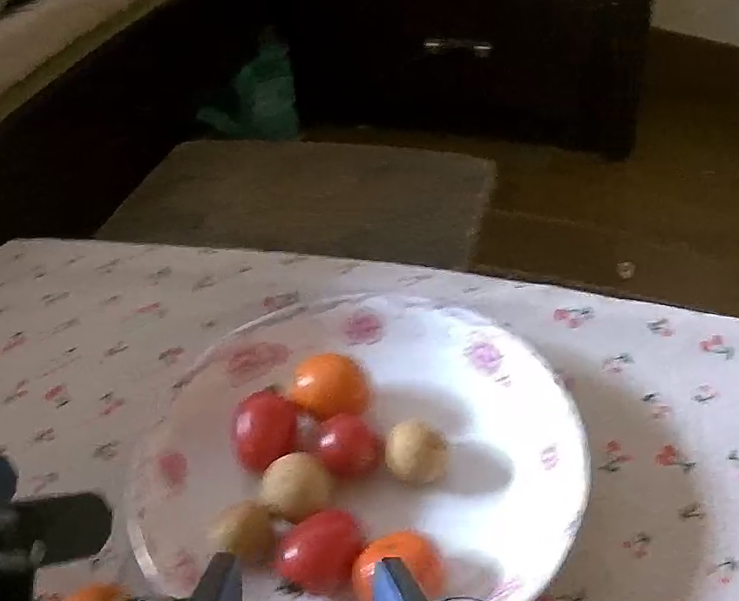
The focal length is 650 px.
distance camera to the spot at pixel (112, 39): 24.7 inches.
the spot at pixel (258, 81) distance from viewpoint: 37.2 inches.
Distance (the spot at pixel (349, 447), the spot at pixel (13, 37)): 18.8 inches.
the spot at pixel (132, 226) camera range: 18.6 inches.
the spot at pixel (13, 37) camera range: 18.9 inches.
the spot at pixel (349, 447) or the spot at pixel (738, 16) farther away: The spot at pixel (738, 16).
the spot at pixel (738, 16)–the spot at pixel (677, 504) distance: 48.0 inches.
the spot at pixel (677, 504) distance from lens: 10.1 inches.
